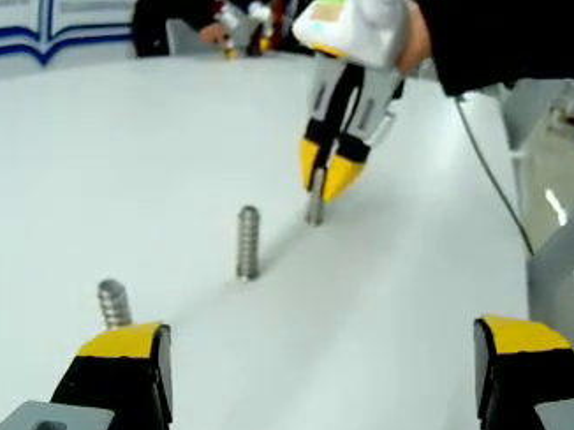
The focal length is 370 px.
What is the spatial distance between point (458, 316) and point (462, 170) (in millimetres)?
341

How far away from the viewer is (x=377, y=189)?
17.39 inches

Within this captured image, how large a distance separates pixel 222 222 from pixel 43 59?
2164 millimetres

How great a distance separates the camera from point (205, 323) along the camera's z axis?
0.775 feet

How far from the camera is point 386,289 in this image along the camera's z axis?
0.924ft

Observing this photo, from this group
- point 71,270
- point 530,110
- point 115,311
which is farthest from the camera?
point 530,110

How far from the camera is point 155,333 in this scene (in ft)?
0.347

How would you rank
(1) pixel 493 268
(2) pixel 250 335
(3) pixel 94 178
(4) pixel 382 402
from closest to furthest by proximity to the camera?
(4) pixel 382 402 → (2) pixel 250 335 → (1) pixel 493 268 → (3) pixel 94 178

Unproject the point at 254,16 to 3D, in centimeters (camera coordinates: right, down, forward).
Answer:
(-15.1, -83.3, 142.2)

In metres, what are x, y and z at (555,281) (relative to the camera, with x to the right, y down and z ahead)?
(0.248, 0.074, 0.283)

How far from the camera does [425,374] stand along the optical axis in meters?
0.210

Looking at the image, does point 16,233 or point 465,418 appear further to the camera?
point 16,233

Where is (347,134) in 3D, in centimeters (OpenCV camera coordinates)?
(5.1, -6.7, 30.7)

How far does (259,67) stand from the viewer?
1215 mm

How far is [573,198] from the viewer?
2304mm

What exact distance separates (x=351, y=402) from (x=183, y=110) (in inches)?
23.39

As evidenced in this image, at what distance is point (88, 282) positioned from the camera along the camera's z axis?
0.810 ft

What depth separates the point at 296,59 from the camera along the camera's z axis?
1.546 meters

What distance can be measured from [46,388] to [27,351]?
0.032 meters

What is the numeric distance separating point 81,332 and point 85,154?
30.4cm

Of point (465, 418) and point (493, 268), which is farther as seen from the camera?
point (493, 268)

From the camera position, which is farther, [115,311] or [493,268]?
[493,268]

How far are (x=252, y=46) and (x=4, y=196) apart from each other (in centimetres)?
136.1
